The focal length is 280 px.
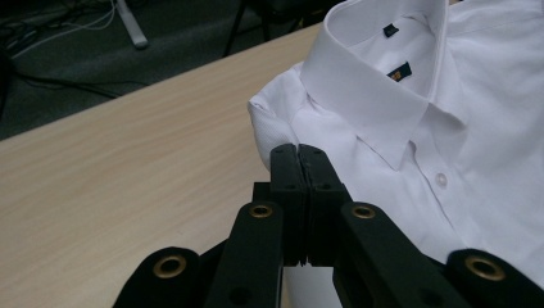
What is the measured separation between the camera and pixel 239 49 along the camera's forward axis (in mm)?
1431

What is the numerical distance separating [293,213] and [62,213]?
26.8 cm

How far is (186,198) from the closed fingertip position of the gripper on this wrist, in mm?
181

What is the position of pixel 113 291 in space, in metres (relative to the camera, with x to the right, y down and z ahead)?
(-0.125, 0.108, 0.217)

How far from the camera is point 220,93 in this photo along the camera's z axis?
0.356 m

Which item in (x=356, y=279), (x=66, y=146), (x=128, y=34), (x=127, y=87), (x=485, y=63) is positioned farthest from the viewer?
(x=128, y=34)

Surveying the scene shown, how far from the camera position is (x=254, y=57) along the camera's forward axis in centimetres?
40.4

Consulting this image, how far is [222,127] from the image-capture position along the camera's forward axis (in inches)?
12.65

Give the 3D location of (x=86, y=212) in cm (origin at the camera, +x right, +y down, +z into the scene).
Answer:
(-17.2, 5.4, 25.7)

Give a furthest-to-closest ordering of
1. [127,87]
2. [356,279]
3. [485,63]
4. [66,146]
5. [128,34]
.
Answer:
[128,34], [127,87], [66,146], [485,63], [356,279]

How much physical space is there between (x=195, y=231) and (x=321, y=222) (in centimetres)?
19.1

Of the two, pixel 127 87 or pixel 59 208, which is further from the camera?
pixel 127 87

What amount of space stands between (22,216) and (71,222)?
4.7 centimetres

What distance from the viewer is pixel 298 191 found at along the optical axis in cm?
8.2

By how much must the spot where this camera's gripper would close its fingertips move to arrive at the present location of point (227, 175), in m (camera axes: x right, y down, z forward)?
(-0.054, 0.014, 0.169)

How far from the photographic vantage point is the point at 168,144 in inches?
12.05

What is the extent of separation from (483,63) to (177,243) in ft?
0.970

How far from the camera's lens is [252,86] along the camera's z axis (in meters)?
0.365

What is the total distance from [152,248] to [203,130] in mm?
137

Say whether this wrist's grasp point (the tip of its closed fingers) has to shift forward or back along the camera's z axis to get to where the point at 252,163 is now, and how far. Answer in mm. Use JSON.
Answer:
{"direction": "forward", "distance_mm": 178}

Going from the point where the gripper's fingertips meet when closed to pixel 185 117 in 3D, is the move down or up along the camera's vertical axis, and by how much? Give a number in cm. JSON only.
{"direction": "up", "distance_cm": 5.1}

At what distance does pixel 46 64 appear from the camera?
141.5cm

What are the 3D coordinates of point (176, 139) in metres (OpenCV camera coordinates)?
(-0.107, -0.017, 0.310)

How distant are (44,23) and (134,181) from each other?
199.8cm

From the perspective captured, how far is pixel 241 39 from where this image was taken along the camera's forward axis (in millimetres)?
1492

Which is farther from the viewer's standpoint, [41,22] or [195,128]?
[41,22]

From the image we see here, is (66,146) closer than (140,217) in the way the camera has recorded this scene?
No
